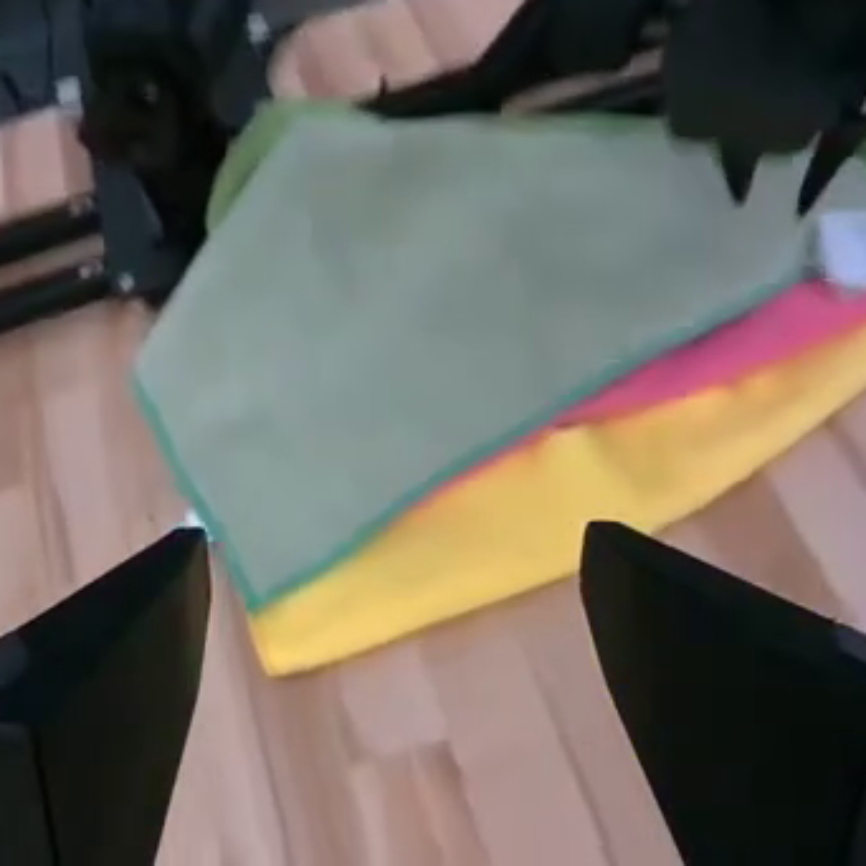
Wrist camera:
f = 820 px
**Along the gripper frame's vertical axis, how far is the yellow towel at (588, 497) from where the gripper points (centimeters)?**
It's 10.0 centimeters down.

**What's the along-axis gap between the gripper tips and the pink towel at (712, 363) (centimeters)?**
27.2 centimeters along the approach axis.

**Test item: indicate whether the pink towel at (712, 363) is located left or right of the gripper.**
Going by the photo, right.

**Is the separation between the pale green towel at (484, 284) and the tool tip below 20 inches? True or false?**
True

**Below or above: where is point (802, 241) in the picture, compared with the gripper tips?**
In the picture, point (802, 241) is above the gripper tips.

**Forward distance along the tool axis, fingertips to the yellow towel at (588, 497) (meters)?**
Still 0.230 meters.

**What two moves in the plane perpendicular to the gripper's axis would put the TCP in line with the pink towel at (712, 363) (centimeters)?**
It's 17.5 centimeters right and 5.1 centimeters down in the gripper's frame.

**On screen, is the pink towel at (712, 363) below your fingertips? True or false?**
False.

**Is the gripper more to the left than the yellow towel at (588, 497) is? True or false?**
True

